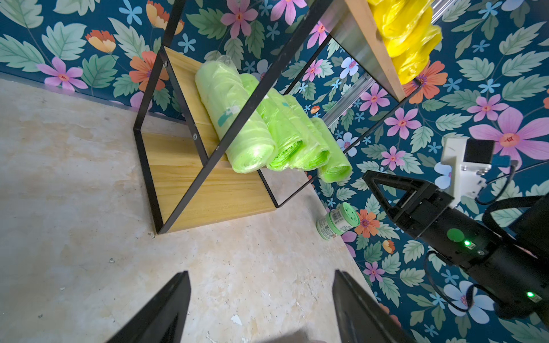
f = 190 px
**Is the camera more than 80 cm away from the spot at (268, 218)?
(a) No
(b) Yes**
(a) No

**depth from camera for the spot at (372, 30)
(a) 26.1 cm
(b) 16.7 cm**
(b) 16.7 cm

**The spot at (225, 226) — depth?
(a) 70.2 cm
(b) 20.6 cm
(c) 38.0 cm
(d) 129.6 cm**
(c) 38.0 cm

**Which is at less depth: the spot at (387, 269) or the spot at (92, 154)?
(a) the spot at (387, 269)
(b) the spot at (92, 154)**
(b) the spot at (92, 154)

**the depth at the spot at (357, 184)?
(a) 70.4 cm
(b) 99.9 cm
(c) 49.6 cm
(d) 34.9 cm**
(a) 70.4 cm

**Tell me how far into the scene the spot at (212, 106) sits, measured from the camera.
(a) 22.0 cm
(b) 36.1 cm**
(a) 22.0 cm

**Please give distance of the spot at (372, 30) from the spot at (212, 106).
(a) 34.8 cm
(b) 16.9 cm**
(b) 16.9 cm

